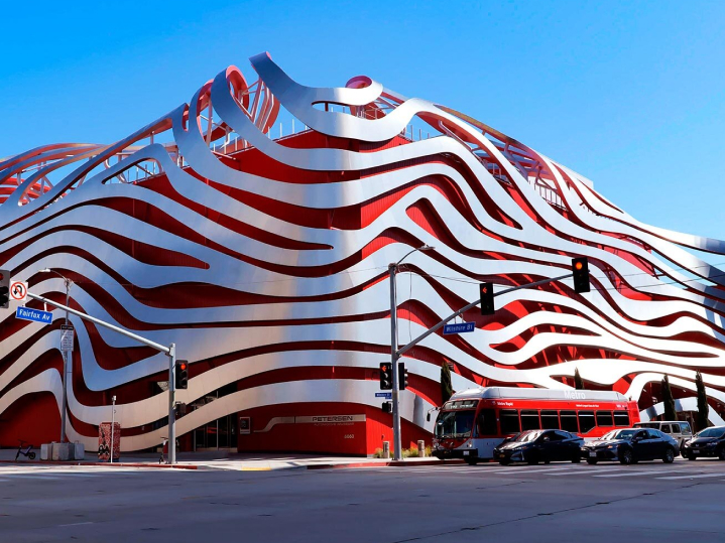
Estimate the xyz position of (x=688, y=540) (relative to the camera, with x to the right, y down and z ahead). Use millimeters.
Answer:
(4276, 3542, 11615)

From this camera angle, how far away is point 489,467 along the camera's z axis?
107 ft

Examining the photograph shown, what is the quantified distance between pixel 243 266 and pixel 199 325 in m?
4.57

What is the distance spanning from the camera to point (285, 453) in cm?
4799

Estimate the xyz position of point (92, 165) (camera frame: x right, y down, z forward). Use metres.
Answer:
(-19.57, -7.68, 61.40)

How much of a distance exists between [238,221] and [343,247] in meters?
7.86

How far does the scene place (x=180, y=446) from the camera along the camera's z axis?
53.1 metres

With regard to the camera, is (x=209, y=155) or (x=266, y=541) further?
(x=209, y=155)

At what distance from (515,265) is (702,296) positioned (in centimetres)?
2259

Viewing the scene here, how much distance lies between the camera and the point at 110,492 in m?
21.0

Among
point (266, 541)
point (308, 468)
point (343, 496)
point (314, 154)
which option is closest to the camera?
point (266, 541)

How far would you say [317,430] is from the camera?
4775cm

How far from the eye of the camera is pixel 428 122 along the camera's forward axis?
63.6 metres

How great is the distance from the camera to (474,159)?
60.4 m

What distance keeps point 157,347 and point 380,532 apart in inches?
1010

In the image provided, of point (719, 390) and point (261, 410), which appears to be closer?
point (261, 410)

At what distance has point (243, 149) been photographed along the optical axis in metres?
56.4

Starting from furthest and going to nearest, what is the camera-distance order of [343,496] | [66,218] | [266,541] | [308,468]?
[66,218] > [308,468] > [343,496] > [266,541]

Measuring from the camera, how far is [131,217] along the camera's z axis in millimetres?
55596

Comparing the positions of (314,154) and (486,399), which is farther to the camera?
(314,154)

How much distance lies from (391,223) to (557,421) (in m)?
16.1

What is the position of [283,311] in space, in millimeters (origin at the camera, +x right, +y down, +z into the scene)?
(-4483, 2296, 48912)

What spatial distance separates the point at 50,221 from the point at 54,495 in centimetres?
4456
